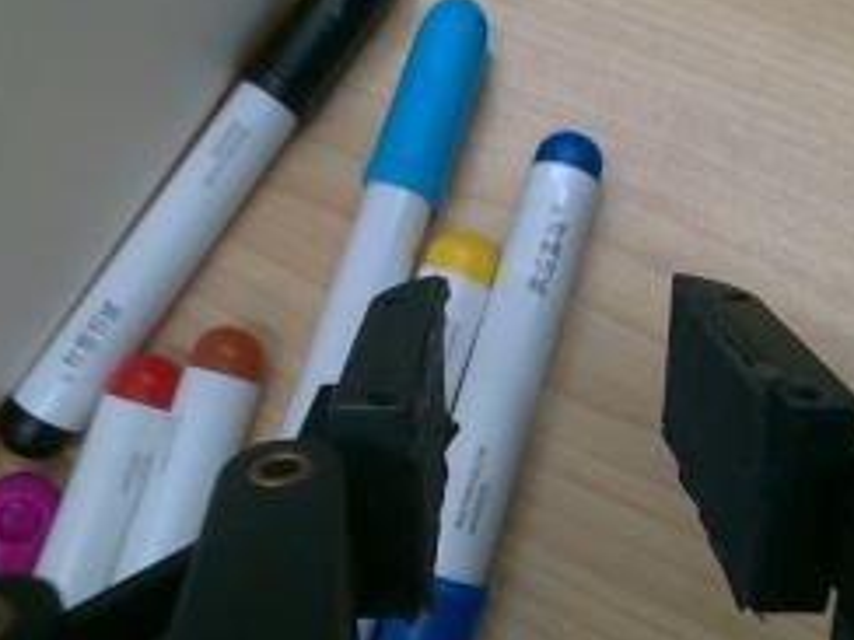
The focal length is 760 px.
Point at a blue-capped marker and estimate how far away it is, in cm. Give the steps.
Pixel: (407, 169)
Edges: (359, 211), (422, 231)
Size in pixels = √((422 - 359)² + (231 - 211)²) = 66 px
Real size ≈ 1.3 cm
Distance = focal length × real size / size in pixels = 760 × 1.3 / 66 = 15.0 cm
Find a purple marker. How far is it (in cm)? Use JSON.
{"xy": [1, 540], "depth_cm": 14.2}
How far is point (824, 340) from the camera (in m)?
0.152
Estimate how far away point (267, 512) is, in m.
0.064
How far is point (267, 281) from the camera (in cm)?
16.6
